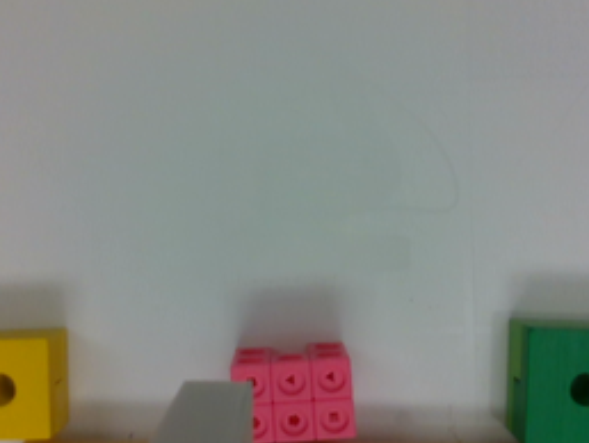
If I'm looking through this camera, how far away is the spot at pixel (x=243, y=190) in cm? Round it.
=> 37 centimeters
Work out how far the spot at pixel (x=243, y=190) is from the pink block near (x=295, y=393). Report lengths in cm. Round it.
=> 11 centimeters
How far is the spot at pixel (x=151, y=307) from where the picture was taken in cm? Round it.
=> 37 centimeters
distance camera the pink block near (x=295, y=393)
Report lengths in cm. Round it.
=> 34 centimeters
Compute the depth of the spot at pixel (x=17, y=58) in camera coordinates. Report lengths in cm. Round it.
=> 37 centimeters
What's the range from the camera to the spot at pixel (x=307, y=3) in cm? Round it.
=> 37 centimeters
